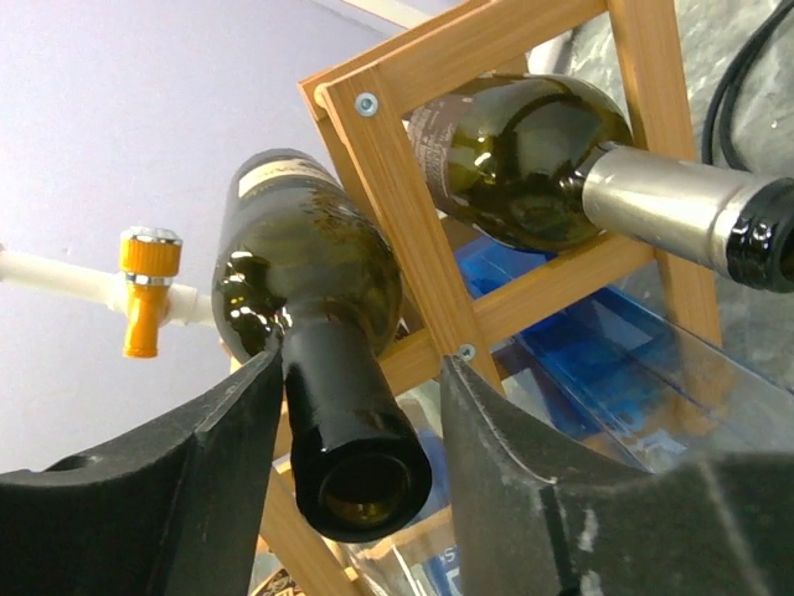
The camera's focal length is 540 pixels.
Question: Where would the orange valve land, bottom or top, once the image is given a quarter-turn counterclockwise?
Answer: bottom

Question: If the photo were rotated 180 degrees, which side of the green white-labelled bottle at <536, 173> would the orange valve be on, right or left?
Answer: right

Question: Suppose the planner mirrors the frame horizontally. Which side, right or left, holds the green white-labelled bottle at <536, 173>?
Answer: left

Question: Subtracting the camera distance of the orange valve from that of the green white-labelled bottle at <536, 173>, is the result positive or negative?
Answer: negative

